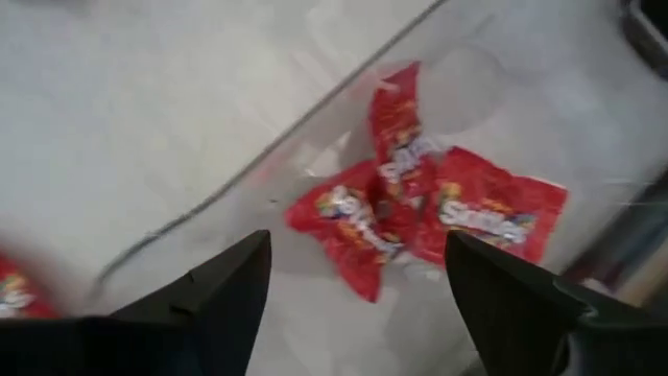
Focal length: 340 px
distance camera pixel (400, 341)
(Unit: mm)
213 millimetres

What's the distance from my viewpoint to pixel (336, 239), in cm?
20.2 centimetres

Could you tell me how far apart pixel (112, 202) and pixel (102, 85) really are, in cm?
7.4 centimetres

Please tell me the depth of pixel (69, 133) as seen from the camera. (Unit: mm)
209 millimetres

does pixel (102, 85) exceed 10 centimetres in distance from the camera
yes

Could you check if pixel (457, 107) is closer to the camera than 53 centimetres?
yes

